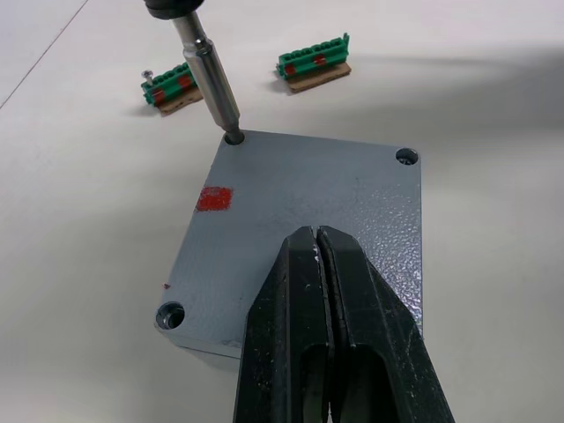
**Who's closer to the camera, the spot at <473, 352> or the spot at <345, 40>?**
The spot at <473, 352>.

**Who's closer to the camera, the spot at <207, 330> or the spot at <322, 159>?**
The spot at <207, 330>.

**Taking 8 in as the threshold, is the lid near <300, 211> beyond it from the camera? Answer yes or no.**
No.

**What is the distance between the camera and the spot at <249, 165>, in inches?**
About 4.5 in.

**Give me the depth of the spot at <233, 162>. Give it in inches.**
About 4.5 in.

